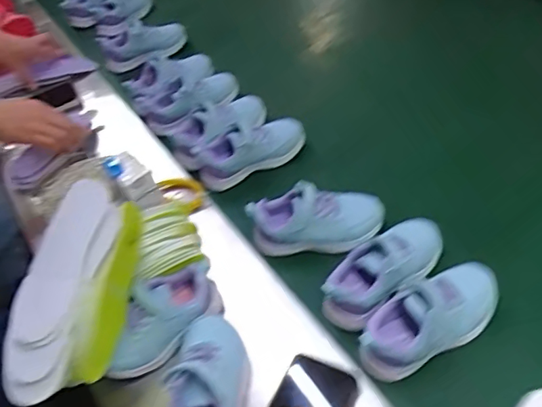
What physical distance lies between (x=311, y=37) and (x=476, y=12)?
1.707 feet

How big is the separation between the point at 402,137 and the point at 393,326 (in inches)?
41.86

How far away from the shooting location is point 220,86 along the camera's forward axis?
93.0cm

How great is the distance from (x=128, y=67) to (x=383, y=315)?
0.78 m

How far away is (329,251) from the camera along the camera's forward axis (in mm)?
696

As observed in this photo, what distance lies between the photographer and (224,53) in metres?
1.06

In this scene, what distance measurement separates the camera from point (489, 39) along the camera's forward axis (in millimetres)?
1369

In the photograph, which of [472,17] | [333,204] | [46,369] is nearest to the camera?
[46,369]

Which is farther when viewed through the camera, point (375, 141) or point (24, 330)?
point (375, 141)

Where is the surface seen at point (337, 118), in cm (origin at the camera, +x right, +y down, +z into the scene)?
(19.6, -25.0, 152.8)

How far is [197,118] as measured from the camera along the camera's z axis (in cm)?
85.3

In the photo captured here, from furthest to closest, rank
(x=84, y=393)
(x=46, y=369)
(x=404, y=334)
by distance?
(x=84, y=393), (x=404, y=334), (x=46, y=369)

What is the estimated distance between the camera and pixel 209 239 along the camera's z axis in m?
0.74

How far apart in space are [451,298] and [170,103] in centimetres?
58.1

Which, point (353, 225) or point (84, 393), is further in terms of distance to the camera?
point (84, 393)

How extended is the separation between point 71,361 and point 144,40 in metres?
0.74

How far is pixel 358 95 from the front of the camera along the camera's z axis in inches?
59.78

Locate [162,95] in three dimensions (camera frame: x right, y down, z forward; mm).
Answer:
(-194, -192, 933)

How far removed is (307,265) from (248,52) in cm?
58.2

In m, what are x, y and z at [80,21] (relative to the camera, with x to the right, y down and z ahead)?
(-0.453, -0.433, 1.248)

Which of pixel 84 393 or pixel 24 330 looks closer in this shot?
pixel 24 330

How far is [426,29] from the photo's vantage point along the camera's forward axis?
1.41 meters

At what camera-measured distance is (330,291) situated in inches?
22.79
